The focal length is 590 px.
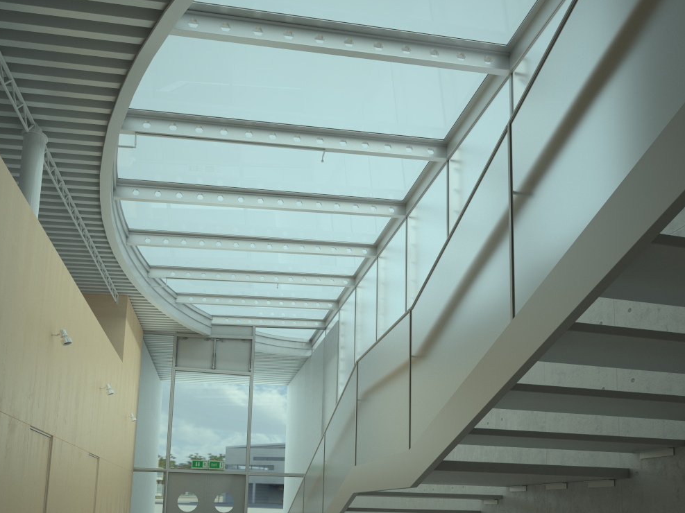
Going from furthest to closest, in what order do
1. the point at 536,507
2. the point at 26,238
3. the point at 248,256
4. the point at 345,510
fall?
the point at 248,256
the point at 26,238
the point at 345,510
the point at 536,507

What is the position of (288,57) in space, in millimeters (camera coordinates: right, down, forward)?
(-566, -1992, 7038)

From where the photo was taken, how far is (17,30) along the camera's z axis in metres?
5.94

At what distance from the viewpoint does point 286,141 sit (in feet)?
26.7

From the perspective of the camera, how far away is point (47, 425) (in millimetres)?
6515

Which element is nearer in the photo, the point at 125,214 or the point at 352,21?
the point at 352,21

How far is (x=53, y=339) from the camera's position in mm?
6858

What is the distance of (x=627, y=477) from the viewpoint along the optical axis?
12.6 ft

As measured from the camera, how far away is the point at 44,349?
6489mm

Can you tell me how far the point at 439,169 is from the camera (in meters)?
8.83

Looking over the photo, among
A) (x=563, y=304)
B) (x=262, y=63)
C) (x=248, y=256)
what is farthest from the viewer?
(x=248, y=256)

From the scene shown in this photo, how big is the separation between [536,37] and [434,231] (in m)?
2.78

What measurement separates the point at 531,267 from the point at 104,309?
36.8ft

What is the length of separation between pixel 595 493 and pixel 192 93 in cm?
604

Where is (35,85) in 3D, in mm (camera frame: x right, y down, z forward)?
(-3014, -1594, 6513)

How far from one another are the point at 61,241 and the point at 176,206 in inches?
76.1

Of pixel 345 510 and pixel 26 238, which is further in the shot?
pixel 26 238

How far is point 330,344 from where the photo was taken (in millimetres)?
15190

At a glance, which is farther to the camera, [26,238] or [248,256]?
[248,256]

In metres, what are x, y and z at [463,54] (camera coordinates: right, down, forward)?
(1.26, -2.01, 7.00)

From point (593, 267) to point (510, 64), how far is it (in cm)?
535

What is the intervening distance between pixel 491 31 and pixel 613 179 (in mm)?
5047

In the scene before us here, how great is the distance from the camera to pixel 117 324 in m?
12.2
